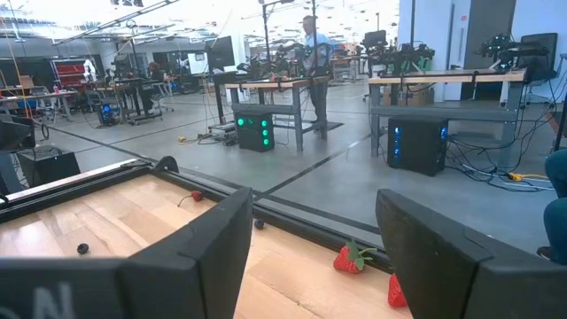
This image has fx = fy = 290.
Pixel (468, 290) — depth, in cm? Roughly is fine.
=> Estimated at 6 centimeters.
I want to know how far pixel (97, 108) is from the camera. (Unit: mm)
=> Pixel (97, 108) sits about 4483 millimeters away.
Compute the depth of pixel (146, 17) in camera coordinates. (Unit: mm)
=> 4334 millimeters, roughly.
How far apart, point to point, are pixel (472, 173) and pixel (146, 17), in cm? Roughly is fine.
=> It comes to 475 centimeters.
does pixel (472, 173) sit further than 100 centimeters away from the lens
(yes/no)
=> yes
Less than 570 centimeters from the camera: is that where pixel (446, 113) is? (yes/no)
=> yes
